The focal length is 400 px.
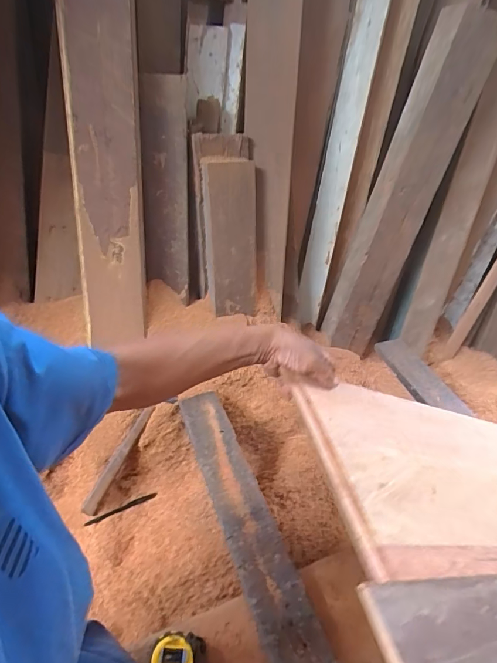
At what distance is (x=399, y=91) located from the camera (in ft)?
3.522

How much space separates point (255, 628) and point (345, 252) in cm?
94.5

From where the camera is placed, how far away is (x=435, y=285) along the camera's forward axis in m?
1.261

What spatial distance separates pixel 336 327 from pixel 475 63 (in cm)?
71.3

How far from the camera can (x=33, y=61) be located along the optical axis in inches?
28.12

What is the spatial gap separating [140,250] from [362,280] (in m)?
0.618

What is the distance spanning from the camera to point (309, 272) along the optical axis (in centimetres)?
116.3

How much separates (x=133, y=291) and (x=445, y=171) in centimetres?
84.7

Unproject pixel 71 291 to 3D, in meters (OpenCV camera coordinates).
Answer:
(-0.410, -0.093, 0.931)

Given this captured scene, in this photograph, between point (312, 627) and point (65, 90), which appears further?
point (65, 90)

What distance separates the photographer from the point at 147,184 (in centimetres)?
86.1

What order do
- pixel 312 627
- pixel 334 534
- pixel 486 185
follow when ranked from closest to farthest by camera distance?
pixel 312 627 < pixel 334 534 < pixel 486 185

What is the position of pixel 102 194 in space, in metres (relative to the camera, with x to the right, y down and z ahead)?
(-0.284, -0.265, 0.779)

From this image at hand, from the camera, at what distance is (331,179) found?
108.4 centimetres

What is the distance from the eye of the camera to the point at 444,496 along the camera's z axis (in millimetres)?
523

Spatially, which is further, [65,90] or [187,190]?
[187,190]

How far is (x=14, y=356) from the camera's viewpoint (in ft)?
0.998

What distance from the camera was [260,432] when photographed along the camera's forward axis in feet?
3.077

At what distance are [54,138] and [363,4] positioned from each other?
745mm

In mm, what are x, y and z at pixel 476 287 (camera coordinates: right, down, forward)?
(767, -149, 1352)

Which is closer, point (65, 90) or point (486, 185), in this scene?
point (65, 90)

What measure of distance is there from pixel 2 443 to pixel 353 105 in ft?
3.461

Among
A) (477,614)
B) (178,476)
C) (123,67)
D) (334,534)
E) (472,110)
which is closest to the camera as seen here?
(477,614)
